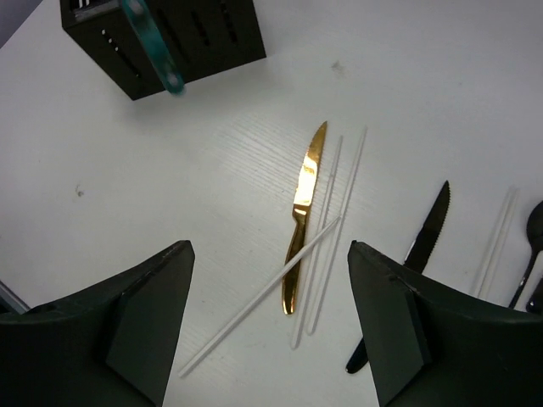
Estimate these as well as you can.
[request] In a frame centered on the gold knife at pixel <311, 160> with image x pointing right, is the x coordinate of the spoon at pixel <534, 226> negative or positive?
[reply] positive
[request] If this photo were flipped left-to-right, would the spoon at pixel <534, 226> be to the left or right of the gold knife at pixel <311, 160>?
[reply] left
